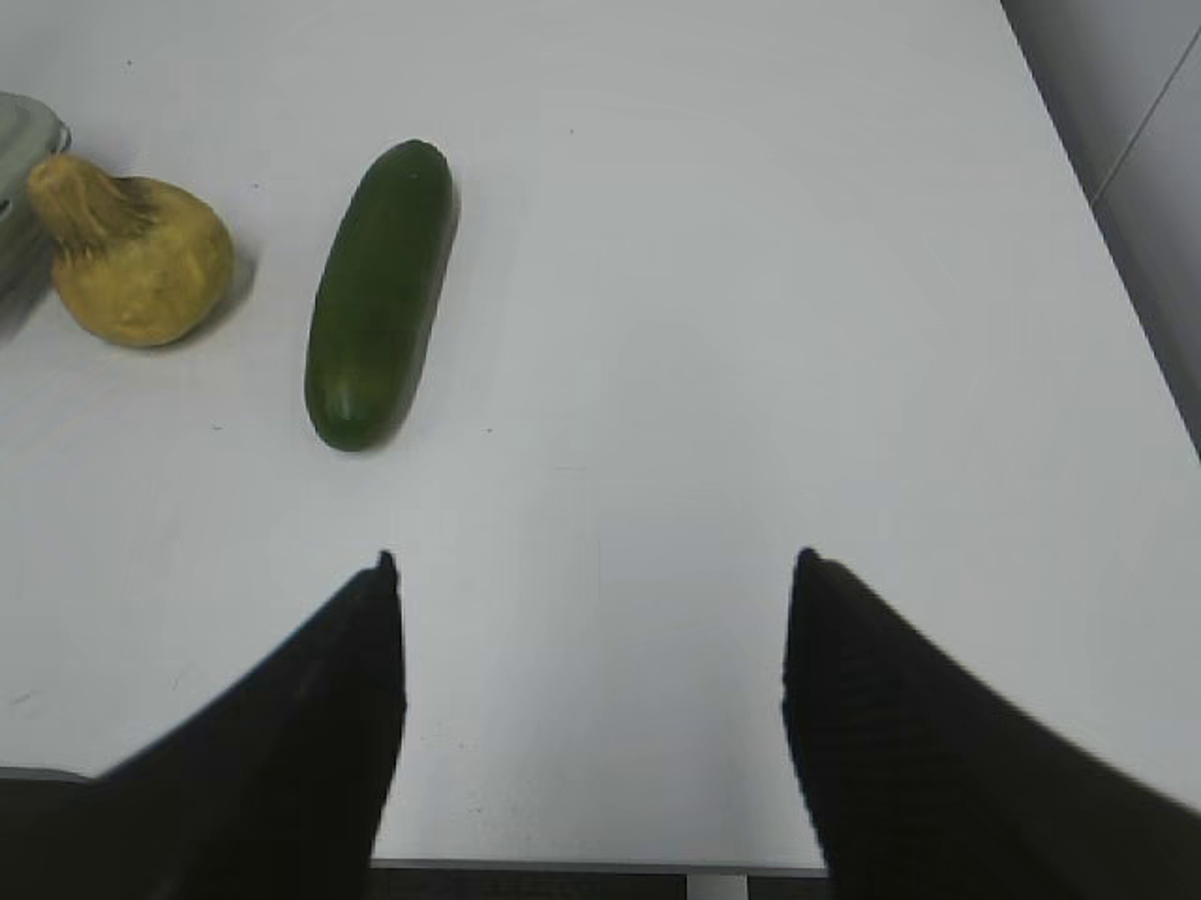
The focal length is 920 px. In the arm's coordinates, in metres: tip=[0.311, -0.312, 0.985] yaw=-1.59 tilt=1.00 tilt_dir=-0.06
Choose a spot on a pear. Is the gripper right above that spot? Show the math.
Pear: at (141, 254)
Where the gripper would land: (543, 851)
Gap right in the picture ~ -0.172 m
Gap up in the picture ~ 0.222 m
Picture right, in the arm's axes = (cos(yaw), sin(yaw)) = (cos(-1.59), sin(-1.59)) = (-0.019, -1.000)
Picture up, in the arm's axes = (-sin(yaw), cos(yaw)) = (1.000, -0.019)
Move = gap right * picture right + gap up * picture up = -0.172 * (-0.019, -1.000) + 0.222 * (1.000, -0.019) = (0.225, 0.168) m
Goal = tip + move = (0.311, -0.312) + (0.225, 0.168) = (0.536, -0.144) m
Length of the move = sqrt(0.225**2 + 0.168**2) = 0.281 m
Lined up (within 0.02 m)? 0.281 >= 0.02, so no
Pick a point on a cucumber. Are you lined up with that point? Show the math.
Cucumber: at (380, 289)
Where the gripper would land: (543, 851)
Gap right in the picture ~ -0.076 m
Gap up in the picture ~ 0.219 m
Picture right, in the arm's axes = (cos(yaw), sin(yaw)) = (cos(-1.59), sin(-1.59)) = (-0.019, -1.000)
Picture up, in the arm's axes = (-sin(yaw), cos(yaw)) = (1.000, -0.019)
Move = gap right * picture right + gap up * picture up = -0.076 * (-0.019, -1.000) + 0.219 * (1.000, -0.019) = (0.220, 0.072) m
Goal = tip + move = (0.311, -0.312) + (0.220, 0.072) = (0.531, -0.240) m
Length of the move = sqrt(0.220**2 + 0.072**2) = 0.231 m
Lined up (within 0.02 m)? 0.231 >= 0.02, so no
